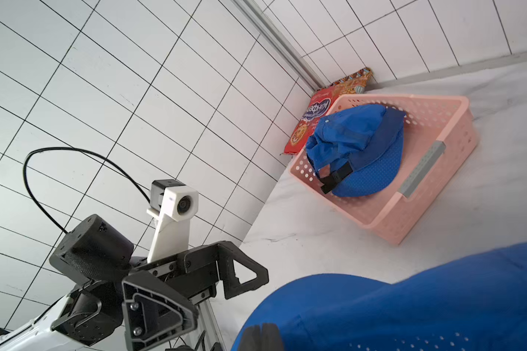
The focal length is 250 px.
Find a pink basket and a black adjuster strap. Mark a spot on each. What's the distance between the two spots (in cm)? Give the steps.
Pink basket: pixel (384, 214), depth ≈ 34.1 cm
Black adjuster strap: pixel (340, 174), depth ≈ 50.7 cm
Offset across the image ≈ 6.6 cm
Depth offset = 50.7 - 34.1 = 16.6 cm
Total distance = √(offset across the image² + depth offset²) = √(6.6² + 16.6²) = 17.9 cm
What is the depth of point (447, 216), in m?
0.36
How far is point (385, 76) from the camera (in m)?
0.62
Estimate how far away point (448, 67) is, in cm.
49.9
